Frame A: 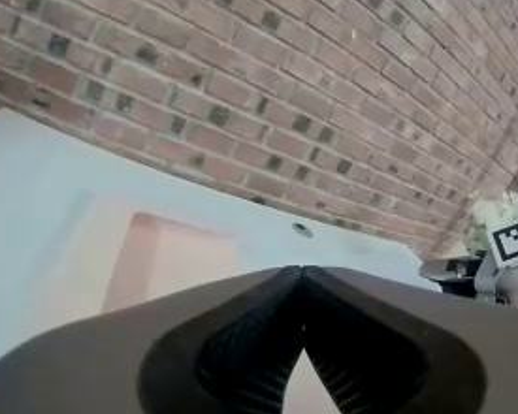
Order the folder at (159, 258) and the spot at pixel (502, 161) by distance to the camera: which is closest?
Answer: The closer one is the folder at (159, 258).
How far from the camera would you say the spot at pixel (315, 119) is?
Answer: About 66.0 cm.
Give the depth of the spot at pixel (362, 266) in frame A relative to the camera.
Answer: Depth: 71.1 cm.
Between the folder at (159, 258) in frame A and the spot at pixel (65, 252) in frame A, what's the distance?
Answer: Approximately 15.3 cm.
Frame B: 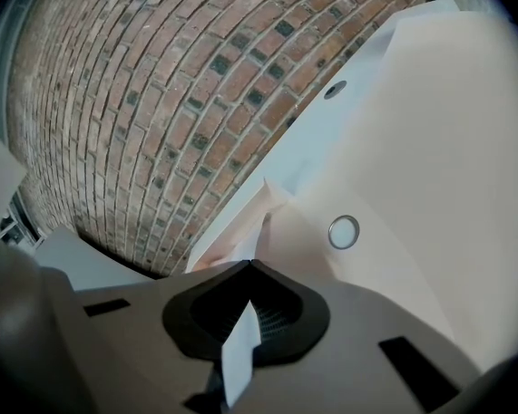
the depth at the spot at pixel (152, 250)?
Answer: About 56.6 cm.
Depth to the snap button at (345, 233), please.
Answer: Its depth is about 10.6 cm.
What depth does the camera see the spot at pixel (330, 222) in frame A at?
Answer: Somewhere near 86.4 cm.
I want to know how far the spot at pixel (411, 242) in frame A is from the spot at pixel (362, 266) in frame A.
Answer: It comes to 45.8 cm.
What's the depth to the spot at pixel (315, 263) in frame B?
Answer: Its depth is about 11.8 cm.
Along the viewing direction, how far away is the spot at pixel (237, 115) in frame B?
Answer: 29.7 cm from the camera.
